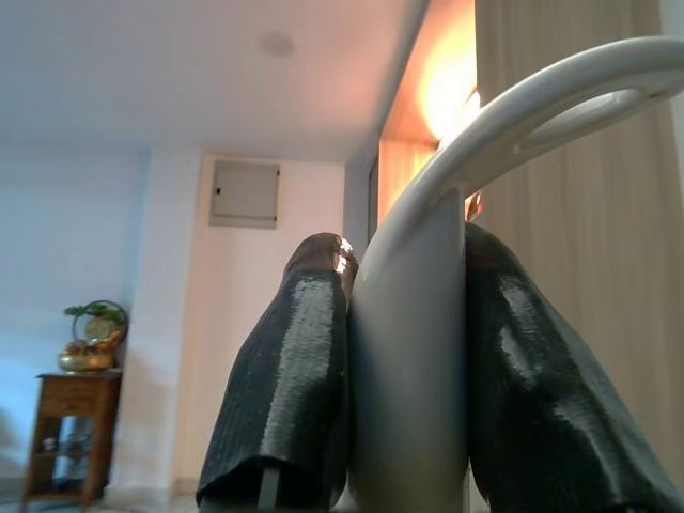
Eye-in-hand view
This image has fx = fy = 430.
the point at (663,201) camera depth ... 0.929m
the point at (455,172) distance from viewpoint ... 0.066m
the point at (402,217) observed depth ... 0.067m
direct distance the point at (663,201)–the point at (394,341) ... 1.105m
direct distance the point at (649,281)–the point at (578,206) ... 0.208m
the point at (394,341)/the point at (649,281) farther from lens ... The point at (649,281)
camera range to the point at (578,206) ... 0.913m
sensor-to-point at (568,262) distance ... 0.889m
